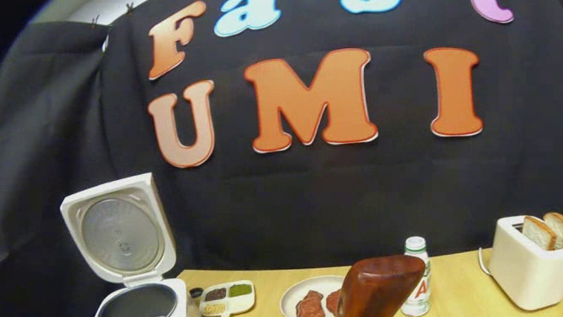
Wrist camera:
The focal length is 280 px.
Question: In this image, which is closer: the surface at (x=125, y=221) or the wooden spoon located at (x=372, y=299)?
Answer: wooden spoon located at (x=372, y=299)

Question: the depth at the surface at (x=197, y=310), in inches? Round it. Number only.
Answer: 20

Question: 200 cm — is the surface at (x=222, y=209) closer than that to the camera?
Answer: yes

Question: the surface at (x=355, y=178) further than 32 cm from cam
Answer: yes

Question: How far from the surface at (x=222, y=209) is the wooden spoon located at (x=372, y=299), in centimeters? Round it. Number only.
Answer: 88

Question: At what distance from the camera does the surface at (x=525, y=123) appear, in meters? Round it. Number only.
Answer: 0.57

